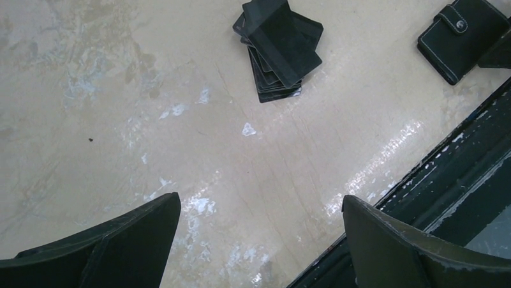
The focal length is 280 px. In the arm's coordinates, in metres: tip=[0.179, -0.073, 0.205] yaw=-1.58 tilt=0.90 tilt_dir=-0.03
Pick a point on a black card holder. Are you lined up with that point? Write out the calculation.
Black card holder: pixel (470, 25)
Spot straight below the gripper: (262, 183)
Error right in the picture: about 0.265 m
Error up in the picture: about 0.204 m
Picture right, in the arm's axes = (cos(yaw), sin(yaw)) = (cos(-1.58), sin(-1.58)) = (-0.009, -1.000)
Picture up, in the arm's axes = (-sin(yaw), cos(yaw)) = (1.000, -0.009)
Move = error right * picture right + error up * picture up = 0.265 * (-0.009, -1.000) + 0.204 * (1.000, -0.009) = (0.202, -0.267) m
Target = tip + move = (0.179, -0.073) + (0.202, -0.267) = (0.381, -0.340) m
Distance to move = sqrt(0.202^2 + (-0.267)^2) = 0.335 m
Lined up (within 0.02 m)? 0.335 >= 0.02, so no
